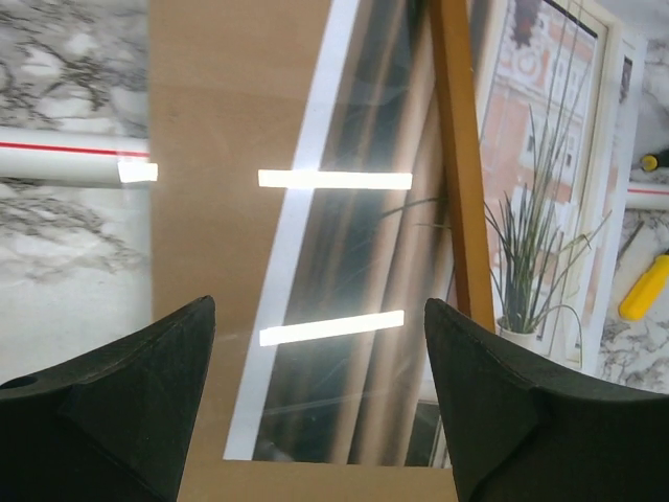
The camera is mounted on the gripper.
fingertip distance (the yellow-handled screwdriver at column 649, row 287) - 0.387 m.
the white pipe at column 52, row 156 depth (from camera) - 0.204 m.
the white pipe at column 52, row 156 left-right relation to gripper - Left.
